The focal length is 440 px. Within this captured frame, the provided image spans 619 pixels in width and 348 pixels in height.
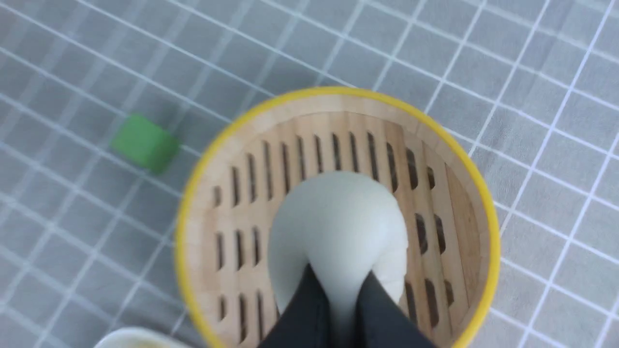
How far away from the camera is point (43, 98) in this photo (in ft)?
1.378

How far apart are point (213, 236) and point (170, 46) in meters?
0.199

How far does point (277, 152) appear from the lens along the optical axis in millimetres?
348

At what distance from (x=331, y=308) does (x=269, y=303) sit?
239mm

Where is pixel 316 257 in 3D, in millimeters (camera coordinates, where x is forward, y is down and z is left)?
(105, 18, 0)

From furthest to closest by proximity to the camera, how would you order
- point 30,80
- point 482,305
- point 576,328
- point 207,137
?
point 30,80 > point 207,137 > point 576,328 > point 482,305

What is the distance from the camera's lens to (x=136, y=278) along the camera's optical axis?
1.223ft

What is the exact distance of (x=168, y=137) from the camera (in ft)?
1.201

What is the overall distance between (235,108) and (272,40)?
2.88 inches

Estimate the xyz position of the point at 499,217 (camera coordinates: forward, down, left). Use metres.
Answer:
(0.350, 0.028, -0.144)

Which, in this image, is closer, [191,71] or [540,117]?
[540,117]

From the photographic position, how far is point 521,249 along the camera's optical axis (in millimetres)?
344

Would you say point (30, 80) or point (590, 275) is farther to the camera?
point (30, 80)

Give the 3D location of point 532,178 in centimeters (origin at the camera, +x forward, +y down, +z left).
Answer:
(35.5, -0.3, -17.2)

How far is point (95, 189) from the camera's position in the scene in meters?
0.394

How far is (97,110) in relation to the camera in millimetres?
411

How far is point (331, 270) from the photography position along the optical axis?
0.099 m

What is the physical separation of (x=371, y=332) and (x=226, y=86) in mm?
353

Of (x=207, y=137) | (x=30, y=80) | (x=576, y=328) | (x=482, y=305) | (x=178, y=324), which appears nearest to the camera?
(x=482, y=305)

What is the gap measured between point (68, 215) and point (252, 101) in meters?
0.192

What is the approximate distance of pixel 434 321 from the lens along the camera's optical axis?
307 millimetres

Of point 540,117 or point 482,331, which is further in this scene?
point 540,117

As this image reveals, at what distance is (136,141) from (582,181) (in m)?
0.361
